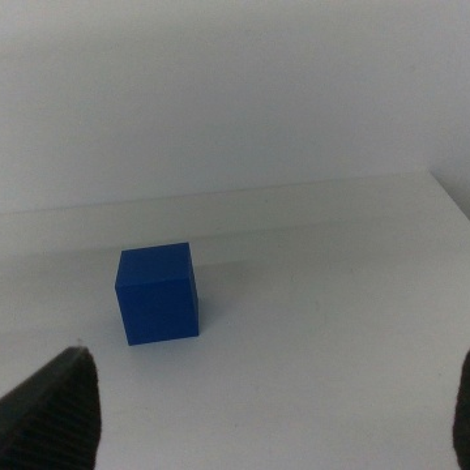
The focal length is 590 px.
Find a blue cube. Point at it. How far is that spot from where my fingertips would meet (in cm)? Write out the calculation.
Where the fingertips would meet: at (274, 397), depth ~ 11.9 cm
Blue cube: at (157, 294), depth ~ 39.6 cm
Forward = object depth - fingertip depth = 39.6 - 11.9 = 27.7 cm
Right of the fingertips ~ -6.2 cm
Down from the fingertips ~ 0.6 cm
Total distance = sqrt(forward**2 + right**2 + down**2) = sqrt(27.7**2 + (-6.2)**2 + 0.6**2) = 28.4 cm
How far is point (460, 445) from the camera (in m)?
0.117
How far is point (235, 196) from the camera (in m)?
0.635
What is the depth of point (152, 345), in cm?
41.6
